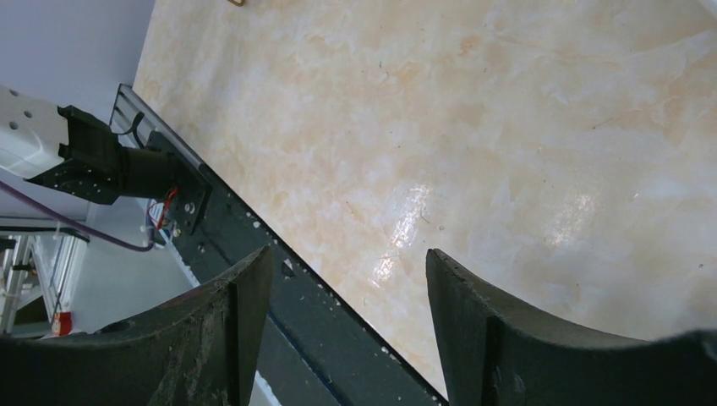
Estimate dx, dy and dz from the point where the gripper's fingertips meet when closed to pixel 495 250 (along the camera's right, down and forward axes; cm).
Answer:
(8.7, 0.7, 7.2)

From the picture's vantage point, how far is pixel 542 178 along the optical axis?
0.208 metres

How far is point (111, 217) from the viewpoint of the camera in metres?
0.638

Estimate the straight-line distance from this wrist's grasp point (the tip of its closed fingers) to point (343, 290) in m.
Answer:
0.154

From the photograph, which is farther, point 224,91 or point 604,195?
point 224,91

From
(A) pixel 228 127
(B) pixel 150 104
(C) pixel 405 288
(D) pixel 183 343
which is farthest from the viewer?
(B) pixel 150 104

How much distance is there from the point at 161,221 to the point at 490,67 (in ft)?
1.442

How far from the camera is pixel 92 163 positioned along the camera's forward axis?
38.6cm

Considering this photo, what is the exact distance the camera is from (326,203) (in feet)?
1.031

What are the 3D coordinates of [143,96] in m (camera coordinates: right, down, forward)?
(-0.357, -0.181, 0.601)

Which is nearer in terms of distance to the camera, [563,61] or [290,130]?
[563,61]

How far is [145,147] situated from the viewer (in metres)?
0.537

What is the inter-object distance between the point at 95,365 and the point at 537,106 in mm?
229

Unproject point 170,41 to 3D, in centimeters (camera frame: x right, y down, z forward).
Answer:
(-28.6, -24.8, 54.9)

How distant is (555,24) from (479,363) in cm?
20.5

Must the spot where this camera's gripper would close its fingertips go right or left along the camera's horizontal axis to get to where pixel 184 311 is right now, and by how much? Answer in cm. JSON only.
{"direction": "left", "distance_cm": 3.6}

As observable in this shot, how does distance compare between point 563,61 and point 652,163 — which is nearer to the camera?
point 652,163

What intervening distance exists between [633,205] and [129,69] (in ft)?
2.571

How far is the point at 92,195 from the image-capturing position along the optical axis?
410 mm

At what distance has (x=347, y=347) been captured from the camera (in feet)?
0.939

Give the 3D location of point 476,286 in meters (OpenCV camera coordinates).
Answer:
(0.033, 0.023, 0.102)

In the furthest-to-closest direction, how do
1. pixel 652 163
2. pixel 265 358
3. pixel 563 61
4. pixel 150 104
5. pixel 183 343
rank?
1. pixel 150 104
2. pixel 265 358
3. pixel 563 61
4. pixel 652 163
5. pixel 183 343

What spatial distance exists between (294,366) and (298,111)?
0.231 meters

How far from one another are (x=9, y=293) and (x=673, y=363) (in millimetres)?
1496

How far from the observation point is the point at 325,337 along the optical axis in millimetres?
301

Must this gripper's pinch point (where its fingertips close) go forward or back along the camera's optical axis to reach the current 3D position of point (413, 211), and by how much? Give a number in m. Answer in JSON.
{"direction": "forward", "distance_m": 0.110}

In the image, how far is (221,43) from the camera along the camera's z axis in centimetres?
44.9
